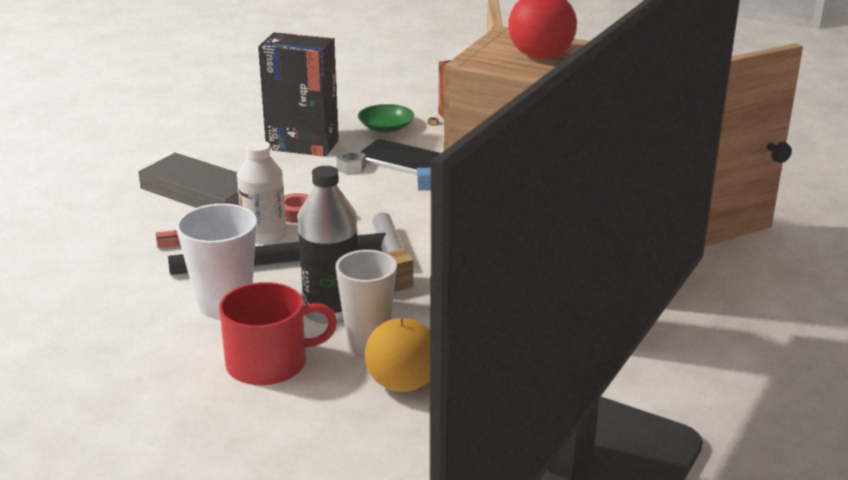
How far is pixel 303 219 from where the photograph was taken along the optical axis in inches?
50.51

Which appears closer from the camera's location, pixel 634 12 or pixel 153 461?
pixel 634 12

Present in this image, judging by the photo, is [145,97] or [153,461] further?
[145,97]

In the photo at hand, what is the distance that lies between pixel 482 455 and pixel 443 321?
0.534ft

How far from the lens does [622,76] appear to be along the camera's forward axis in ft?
2.909

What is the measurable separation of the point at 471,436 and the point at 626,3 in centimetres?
171.7

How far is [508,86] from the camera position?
131.6 cm

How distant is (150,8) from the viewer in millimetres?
2325

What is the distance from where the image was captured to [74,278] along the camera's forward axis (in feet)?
4.669

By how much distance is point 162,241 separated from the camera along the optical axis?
1.477m

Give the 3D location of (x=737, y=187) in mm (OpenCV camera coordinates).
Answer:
(402, -67, 1465)

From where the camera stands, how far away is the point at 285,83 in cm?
168.0

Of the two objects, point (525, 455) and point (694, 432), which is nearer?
point (525, 455)

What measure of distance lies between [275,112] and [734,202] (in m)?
0.681

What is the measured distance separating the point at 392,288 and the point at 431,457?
48.9 centimetres

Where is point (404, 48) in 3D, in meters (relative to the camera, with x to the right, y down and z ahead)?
(-0.036, -0.357, 2.126)

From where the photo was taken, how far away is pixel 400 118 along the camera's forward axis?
1.833m
